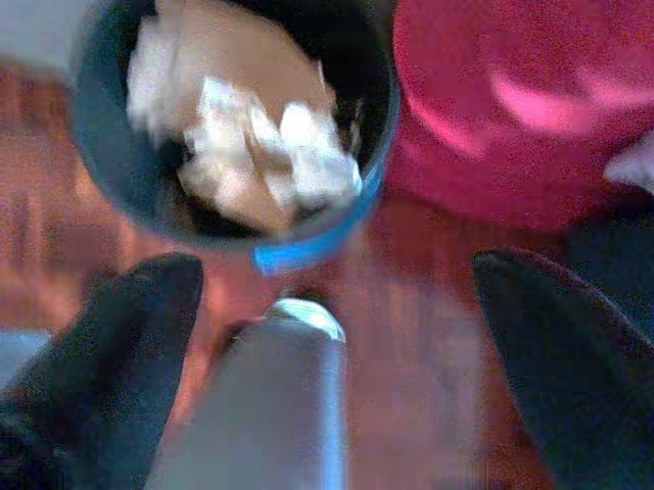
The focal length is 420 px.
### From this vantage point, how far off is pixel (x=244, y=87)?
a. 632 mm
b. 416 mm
b.

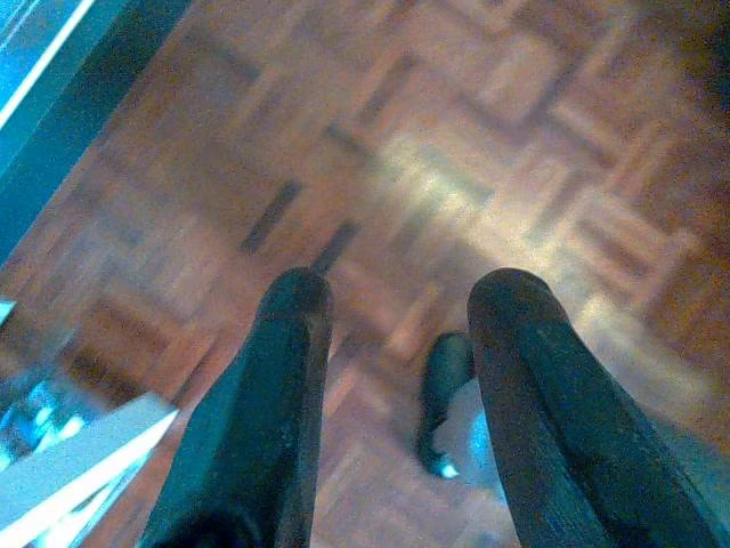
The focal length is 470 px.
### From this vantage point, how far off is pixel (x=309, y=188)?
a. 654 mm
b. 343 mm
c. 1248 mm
a.

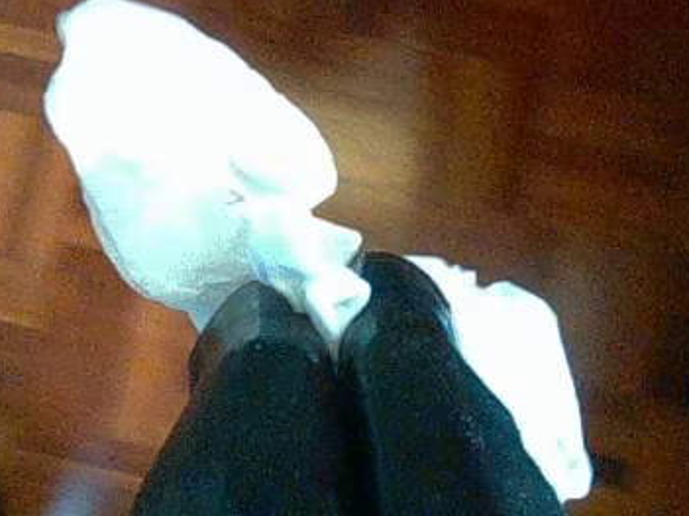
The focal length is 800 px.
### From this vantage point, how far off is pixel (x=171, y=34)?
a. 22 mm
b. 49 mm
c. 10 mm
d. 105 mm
d.

